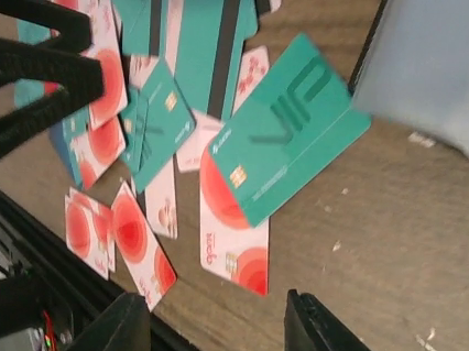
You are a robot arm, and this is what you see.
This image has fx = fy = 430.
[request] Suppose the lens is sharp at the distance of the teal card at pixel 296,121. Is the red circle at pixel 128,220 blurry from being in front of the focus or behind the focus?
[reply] Behind the focus.
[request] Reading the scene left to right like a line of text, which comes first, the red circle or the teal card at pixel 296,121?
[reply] The red circle.
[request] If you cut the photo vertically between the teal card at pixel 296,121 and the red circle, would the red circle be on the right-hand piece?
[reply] No.
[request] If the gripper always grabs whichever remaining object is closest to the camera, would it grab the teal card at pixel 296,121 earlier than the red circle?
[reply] Yes.
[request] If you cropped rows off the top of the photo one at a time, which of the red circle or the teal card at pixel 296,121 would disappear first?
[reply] The teal card.
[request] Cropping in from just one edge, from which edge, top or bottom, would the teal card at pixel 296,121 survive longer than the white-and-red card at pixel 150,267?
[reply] Bottom.
